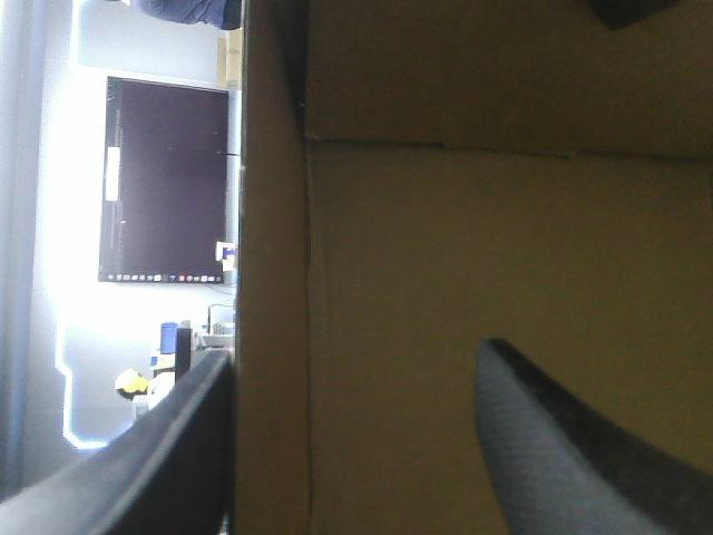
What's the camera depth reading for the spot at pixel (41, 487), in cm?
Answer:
~7.0 cm
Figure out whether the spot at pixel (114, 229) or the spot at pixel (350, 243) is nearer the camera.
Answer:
The spot at pixel (350, 243)
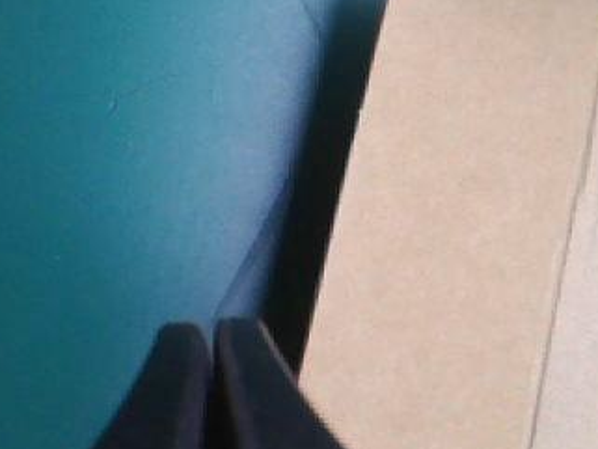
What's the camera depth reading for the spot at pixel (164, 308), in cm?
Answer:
~29.0 cm
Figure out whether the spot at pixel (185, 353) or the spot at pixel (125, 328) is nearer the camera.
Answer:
The spot at pixel (185, 353)
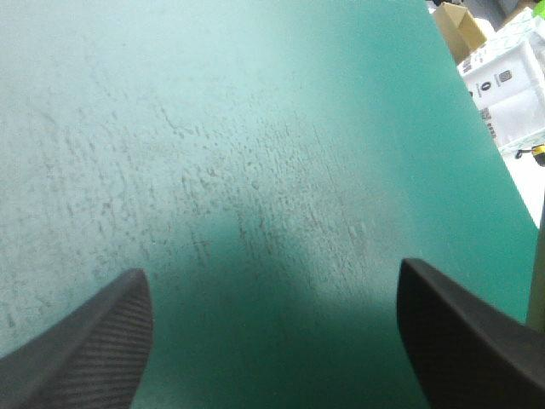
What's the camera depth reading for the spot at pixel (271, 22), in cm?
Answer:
~53.8 cm
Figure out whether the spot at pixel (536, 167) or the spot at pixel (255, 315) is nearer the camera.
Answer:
The spot at pixel (255, 315)
